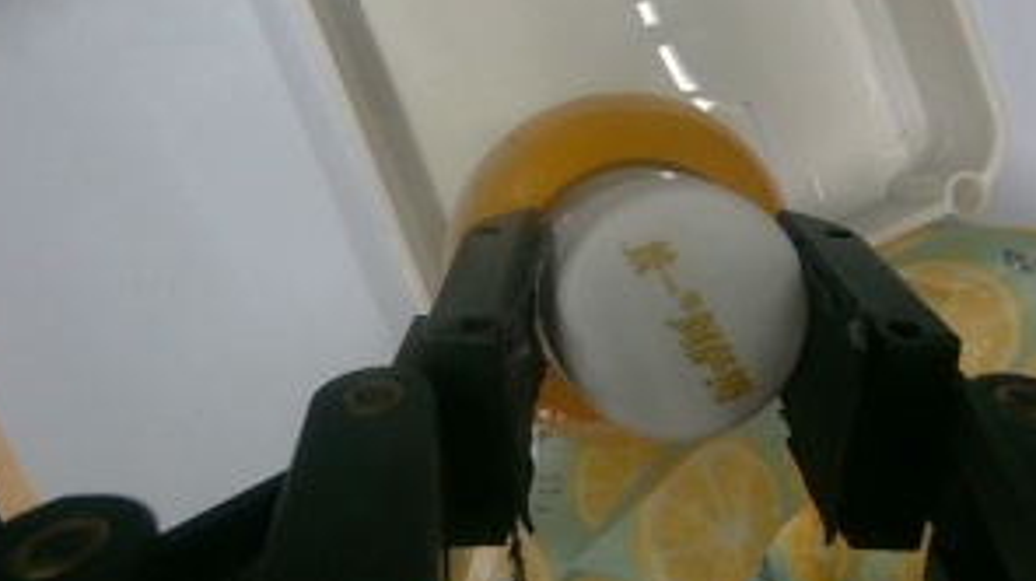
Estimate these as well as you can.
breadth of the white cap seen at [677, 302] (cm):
3.1
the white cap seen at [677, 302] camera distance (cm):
9.1
